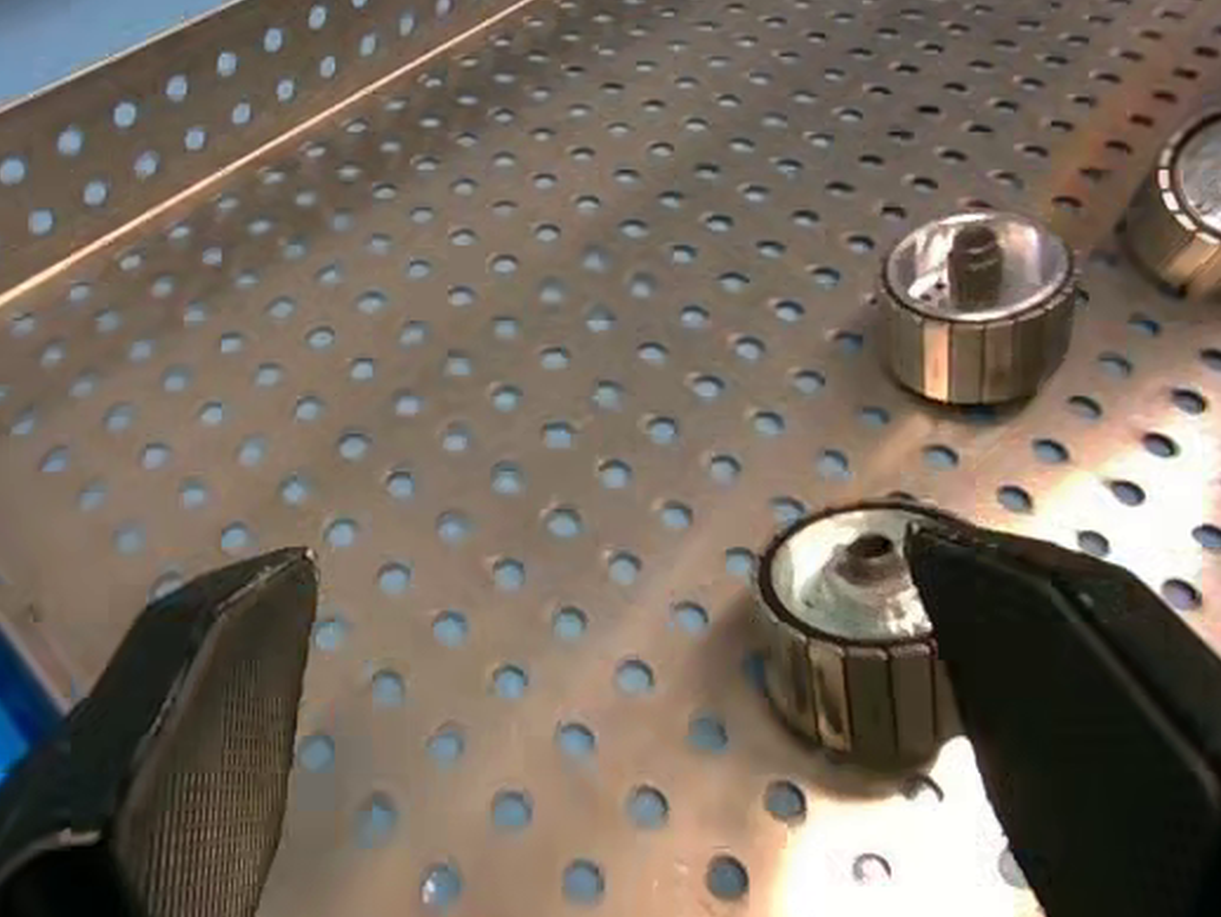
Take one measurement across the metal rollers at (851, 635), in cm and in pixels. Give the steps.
True size ~ 4.4 cm
Opposite edges: (839, 508), (865, 764)
Size in the image = sqrt((865 - 839)**2 + (764 - 508)**2) = 257 px
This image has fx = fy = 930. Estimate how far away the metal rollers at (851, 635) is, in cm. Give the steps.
Distance = focal length * true size / size in the image = 930 * 4.4 / 257 = 15.9 cm
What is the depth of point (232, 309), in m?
0.24
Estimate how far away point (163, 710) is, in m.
0.07
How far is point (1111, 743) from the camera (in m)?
0.07
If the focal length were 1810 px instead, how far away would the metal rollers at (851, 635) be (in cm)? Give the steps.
Distance = focal length * true size / size in the image = 1810 * 4.4 / 257 = 31.0 cm
